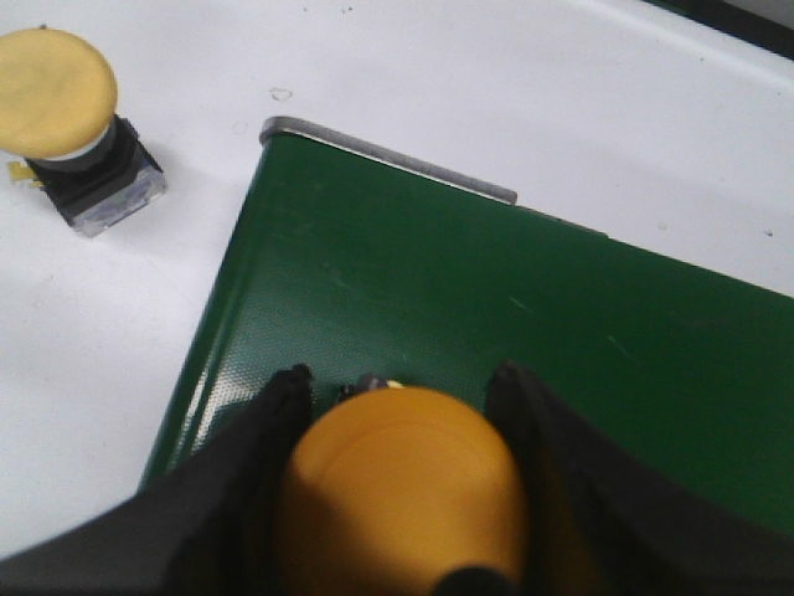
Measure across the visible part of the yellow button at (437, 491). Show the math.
True span ≈ 3.9 cm
Edges: (282, 491), (522, 491)
Span in pixels = 522 − 282 = 240 px
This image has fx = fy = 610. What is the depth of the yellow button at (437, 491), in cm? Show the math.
Distance from the camera = focal length × true span ÷ span in pixels = 610 × 3.9 ÷ 240 = 9.9 cm
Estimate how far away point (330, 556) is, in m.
0.092
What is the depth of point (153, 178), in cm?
22.5
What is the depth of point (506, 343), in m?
0.179
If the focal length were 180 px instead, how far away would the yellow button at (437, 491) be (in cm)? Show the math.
Distance from the camera = focal length × true span ÷ span in pixels = 180 × 3.9 ÷ 240 = 2.9 cm
